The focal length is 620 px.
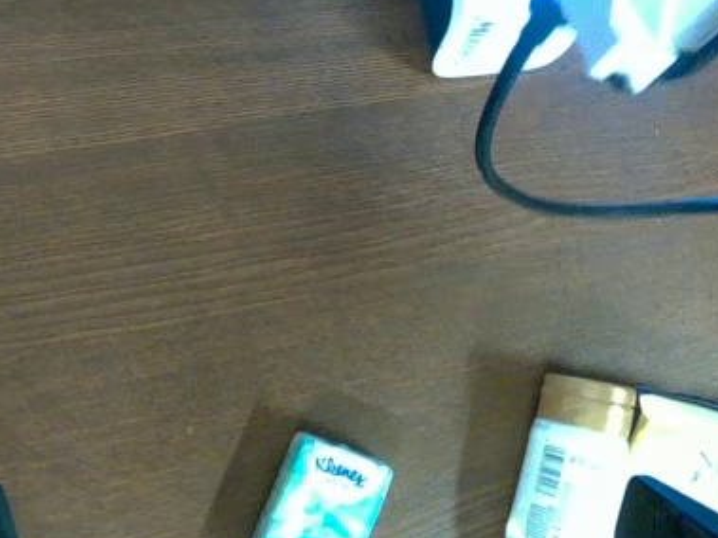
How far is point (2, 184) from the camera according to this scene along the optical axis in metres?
0.318

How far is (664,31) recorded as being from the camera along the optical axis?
174 mm

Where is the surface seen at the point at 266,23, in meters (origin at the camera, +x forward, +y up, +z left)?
(0.371, 0.146, 0.056)

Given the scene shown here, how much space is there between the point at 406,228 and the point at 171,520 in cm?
20.8

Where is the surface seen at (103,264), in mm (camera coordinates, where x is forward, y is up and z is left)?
(324, 3, 138)

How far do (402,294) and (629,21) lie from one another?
21.5 cm

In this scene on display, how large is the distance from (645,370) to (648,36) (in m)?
0.270

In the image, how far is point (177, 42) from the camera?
1.166ft

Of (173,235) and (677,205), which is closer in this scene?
(173,235)

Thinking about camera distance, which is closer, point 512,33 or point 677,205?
point 512,33

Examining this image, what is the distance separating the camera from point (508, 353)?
372 millimetres

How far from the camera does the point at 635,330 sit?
1.298 feet

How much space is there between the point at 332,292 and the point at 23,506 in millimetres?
196

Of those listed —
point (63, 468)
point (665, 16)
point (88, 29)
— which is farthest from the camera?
point (88, 29)

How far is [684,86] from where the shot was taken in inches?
17.27

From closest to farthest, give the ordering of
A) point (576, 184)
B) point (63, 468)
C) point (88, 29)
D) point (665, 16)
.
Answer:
point (665, 16) → point (63, 468) → point (88, 29) → point (576, 184)

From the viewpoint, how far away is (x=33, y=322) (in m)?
0.310

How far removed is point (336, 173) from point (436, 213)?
2.56 inches

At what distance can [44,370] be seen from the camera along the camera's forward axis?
12.08 inches

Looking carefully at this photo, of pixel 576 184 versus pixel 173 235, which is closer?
pixel 173 235

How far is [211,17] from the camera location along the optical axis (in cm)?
36.3

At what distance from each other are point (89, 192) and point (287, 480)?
0.187 metres

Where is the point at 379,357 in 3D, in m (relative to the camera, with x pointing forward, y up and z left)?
(0.352, -0.051, -0.011)
